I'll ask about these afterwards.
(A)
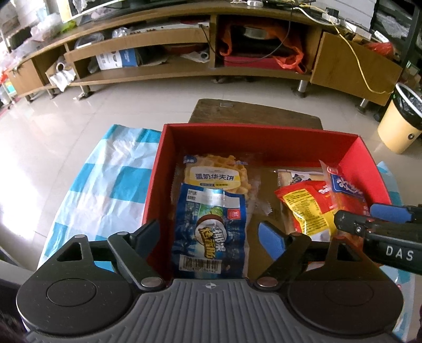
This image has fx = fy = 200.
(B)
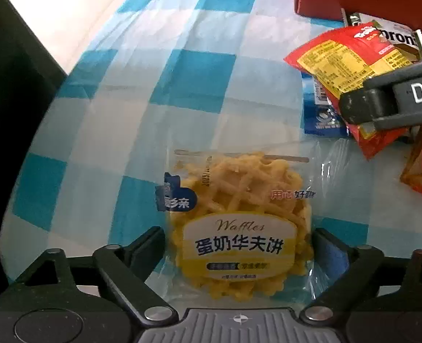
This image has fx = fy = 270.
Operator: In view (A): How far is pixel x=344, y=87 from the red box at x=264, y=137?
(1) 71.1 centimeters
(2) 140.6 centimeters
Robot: 1
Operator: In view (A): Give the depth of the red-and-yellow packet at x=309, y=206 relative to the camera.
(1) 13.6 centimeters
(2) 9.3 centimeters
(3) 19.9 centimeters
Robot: 3
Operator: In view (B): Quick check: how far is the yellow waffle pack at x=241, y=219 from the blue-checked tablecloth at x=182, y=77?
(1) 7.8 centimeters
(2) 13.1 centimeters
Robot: 2
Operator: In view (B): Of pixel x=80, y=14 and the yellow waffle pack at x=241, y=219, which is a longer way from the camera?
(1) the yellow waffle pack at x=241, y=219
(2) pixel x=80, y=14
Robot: 2
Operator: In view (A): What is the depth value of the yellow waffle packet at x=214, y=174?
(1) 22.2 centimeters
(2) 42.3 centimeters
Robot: 1
